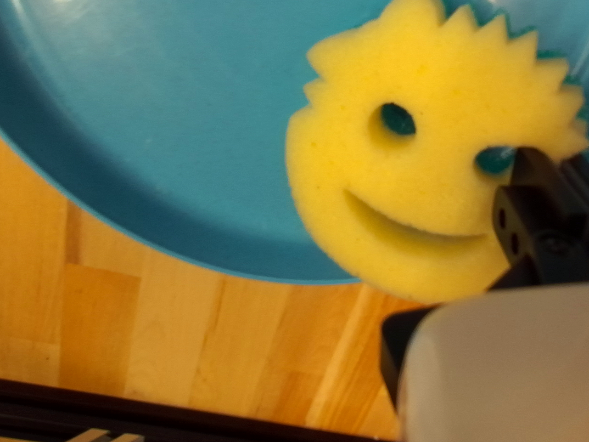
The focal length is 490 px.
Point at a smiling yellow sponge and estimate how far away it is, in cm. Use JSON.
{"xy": [437, 94], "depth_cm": 14.9}
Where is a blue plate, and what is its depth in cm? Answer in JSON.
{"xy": [125, 48], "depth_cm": 18.1}
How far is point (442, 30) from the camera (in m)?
0.143
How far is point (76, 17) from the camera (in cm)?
17.5
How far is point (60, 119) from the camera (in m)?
0.188
